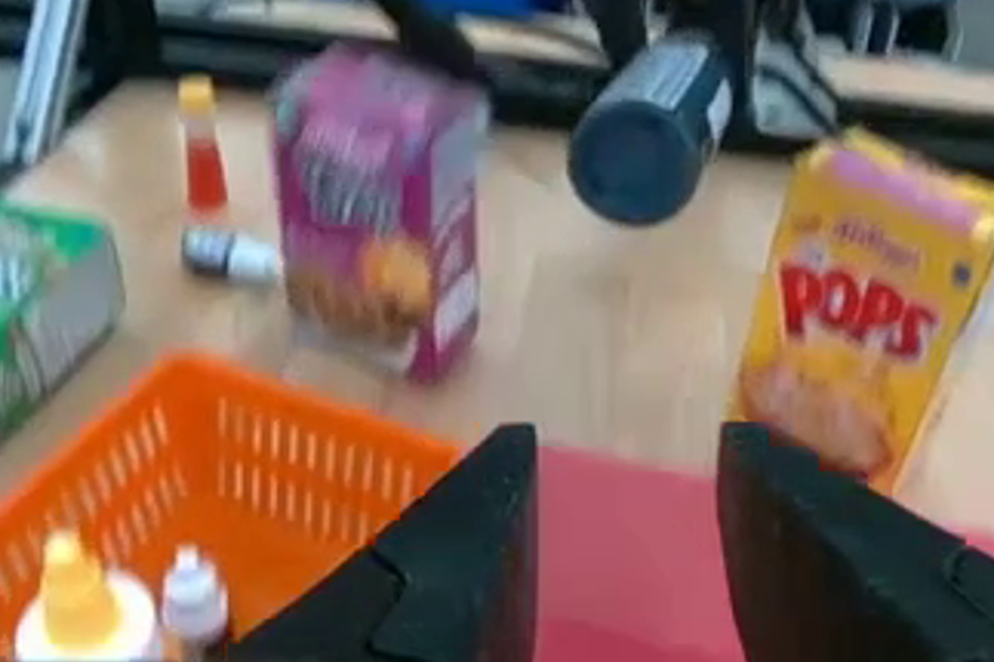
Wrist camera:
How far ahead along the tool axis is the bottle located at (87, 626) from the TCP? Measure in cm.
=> 6.6 centimetres.
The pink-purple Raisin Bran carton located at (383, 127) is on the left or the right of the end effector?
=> Left.
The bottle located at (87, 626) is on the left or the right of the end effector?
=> Left.
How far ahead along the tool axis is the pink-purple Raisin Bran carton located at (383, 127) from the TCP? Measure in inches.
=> 10.3 inches.
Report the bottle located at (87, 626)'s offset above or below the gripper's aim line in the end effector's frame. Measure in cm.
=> 7.7 centimetres down.
